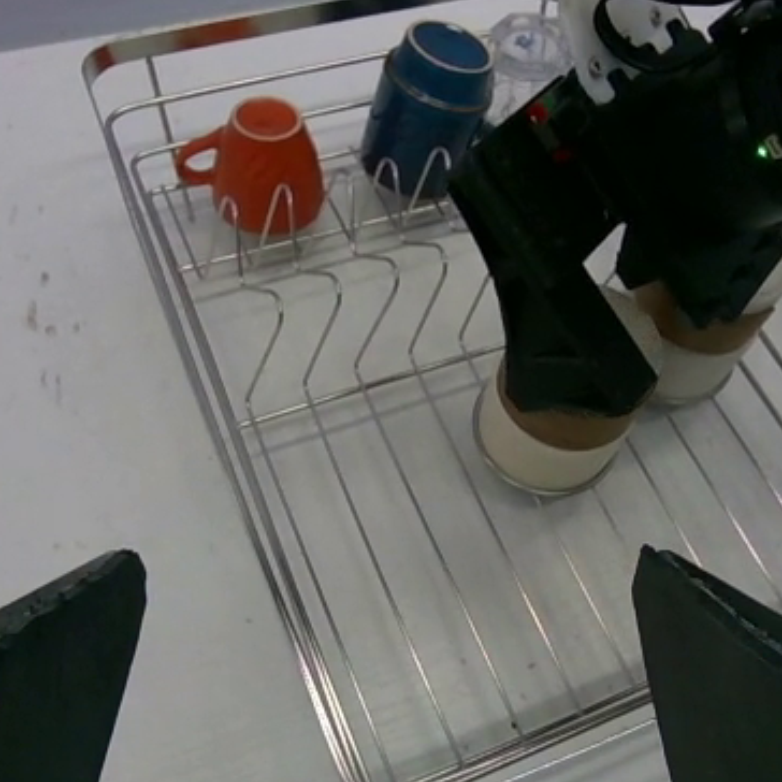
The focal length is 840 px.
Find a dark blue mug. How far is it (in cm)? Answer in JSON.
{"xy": [430, 95], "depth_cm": 45.0}
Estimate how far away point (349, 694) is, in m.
0.394
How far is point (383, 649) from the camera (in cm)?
40.5
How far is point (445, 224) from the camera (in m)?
0.528
